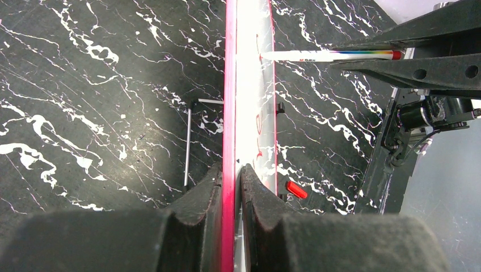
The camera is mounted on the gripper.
1. does the tool need to go right to center on the marker at (324, 56)
True or false?
true
2. how far do the fingers have to go forward to get to the marker at (324, 56)
around 126 millimetres
